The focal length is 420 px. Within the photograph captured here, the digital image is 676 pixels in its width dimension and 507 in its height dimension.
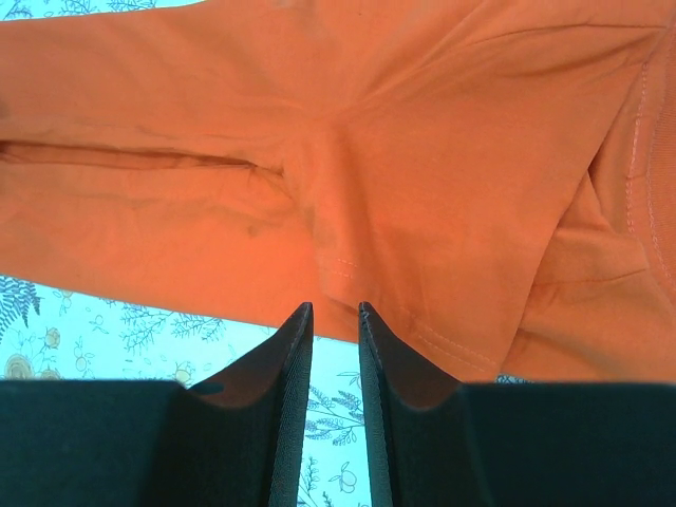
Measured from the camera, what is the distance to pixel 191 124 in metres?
0.278

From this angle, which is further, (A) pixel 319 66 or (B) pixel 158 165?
(B) pixel 158 165

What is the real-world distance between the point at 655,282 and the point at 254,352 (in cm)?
16.5

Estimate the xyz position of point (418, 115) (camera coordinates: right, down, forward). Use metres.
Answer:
(0.042, -0.075, 0.217)

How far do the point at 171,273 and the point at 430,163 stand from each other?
18.9 centimetres

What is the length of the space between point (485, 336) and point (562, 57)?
0.442ft

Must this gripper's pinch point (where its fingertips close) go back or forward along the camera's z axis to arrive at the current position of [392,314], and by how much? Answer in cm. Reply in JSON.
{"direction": "forward", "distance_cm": 6.8}

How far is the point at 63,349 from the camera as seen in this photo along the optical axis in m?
0.338

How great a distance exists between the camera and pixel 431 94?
213 millimetres

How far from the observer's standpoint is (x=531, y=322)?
195mm

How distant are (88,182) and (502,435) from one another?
0.363m

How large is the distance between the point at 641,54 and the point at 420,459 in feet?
0.712

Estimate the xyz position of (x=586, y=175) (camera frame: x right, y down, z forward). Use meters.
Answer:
(0.114, -0.038, 0.189)

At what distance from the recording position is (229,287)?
273 mm

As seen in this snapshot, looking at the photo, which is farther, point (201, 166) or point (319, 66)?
point (201, 166)

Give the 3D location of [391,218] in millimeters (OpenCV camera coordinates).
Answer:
(28, -21, 223)

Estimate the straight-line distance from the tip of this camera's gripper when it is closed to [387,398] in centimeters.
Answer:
8.0

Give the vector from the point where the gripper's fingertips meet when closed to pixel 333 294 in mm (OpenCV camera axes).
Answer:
(-1, -2, 53)

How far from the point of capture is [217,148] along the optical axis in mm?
251

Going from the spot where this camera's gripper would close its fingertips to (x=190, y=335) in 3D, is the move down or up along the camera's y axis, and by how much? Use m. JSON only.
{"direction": "down", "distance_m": 0.035}

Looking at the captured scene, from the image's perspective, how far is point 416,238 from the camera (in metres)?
0.218

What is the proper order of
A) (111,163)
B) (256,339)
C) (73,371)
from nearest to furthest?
(256,339)
(111,163)
(73,371)

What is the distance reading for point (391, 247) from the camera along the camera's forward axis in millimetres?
222

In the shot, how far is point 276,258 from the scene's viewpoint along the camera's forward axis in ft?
0.861

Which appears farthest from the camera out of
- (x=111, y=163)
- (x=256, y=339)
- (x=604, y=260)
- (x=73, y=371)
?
(x=73, y=371)

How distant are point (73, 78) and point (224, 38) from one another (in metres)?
0.156

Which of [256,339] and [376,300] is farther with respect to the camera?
[256,339]
